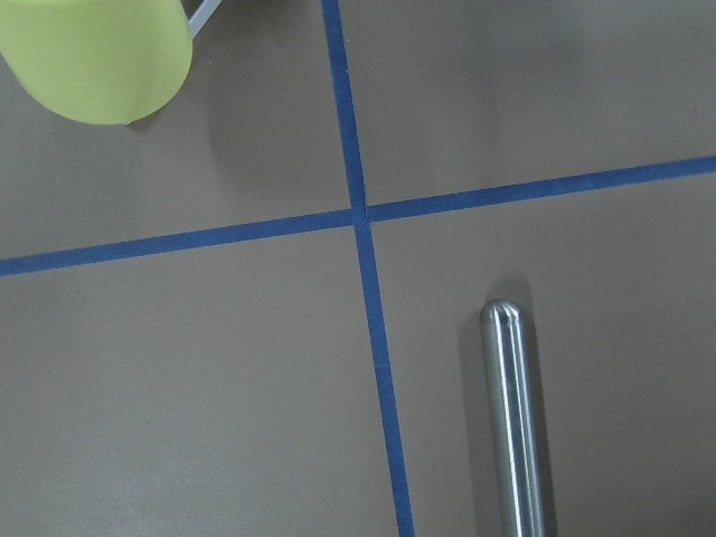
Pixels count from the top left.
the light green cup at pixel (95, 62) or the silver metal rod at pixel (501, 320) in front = the light green cup
